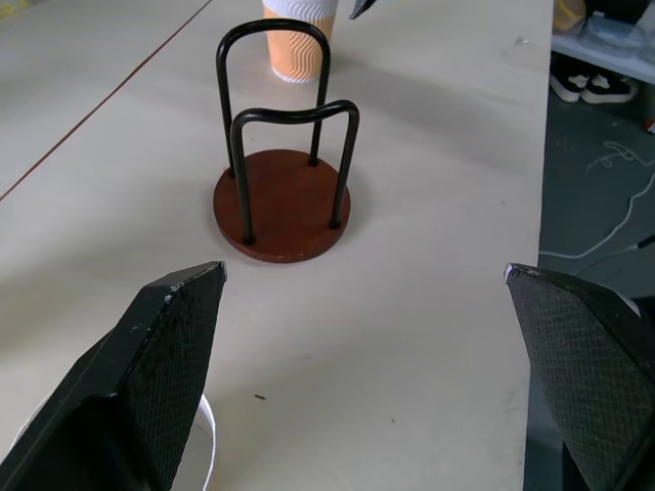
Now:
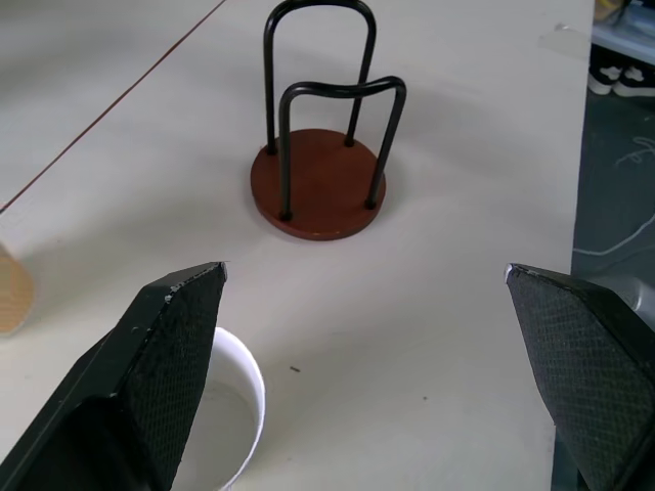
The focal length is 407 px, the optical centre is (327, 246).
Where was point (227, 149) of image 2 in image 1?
[190, 173]
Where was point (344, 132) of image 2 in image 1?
[307, 152]
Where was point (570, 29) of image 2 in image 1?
[530, 43]
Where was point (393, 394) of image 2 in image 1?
[361, 417]
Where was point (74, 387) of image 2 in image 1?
on the gripper
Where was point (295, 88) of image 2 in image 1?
[245, 115]
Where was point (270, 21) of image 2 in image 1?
[222, 47]
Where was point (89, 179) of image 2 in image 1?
[47, 209]
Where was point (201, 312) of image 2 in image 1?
on the gripper
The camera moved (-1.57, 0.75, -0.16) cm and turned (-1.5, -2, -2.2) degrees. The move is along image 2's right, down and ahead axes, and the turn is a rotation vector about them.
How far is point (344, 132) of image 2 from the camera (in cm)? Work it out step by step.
Same point in image 1: (307, 152)
Lens distortion: small
With the camera's turn undone = (307, 152) rotated by (1.5, 2, 2.2) degrees = (325, 140)
Shift in x = 325 - 344 = -19 px
Pixels from centre = 325 - 327 = -2 px
Depth = (focal length · move right - pixels from centre · move ahead) / shift = (407 · (-1.57) - (-2) · (-0.16)) / (-19) = (-638.99 - 0.32) / (-19) = -639.31 / (-19) = 33.6 cm
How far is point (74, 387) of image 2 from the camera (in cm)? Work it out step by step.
Same point in image 1: it moves with the camera, so can't triangulate
Estimated depth ≈ 5.8 cm
